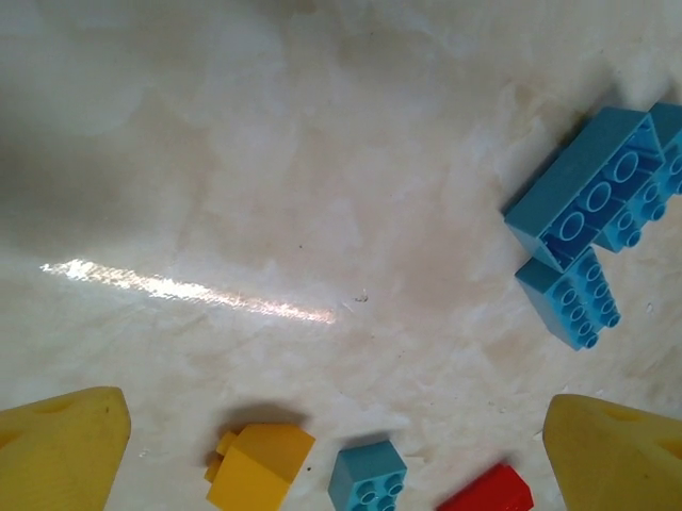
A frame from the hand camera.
1. Turning the photo 90 degrees so its left edge becomes the bottom, would the small blue lego near column 607, row 165 be above or below the gripper?
above
2. In a top-to-bottom list of what's in the photo, would the small blue lego near column 607, row 165 be placed ahead of the small blue brick near column 368, row 476?
yes
3. Which of the image's two halves, right or left, should you print if you want the small blue lego near column 607, row 165 in the print?
right
4. If this photo were mirrored left to right, would the red lego near column 498, row 490 end up on the right half?
no
5. After a left-right mirror of this image, would the red lego near column 498, row 490 sit in the right or left half?
left
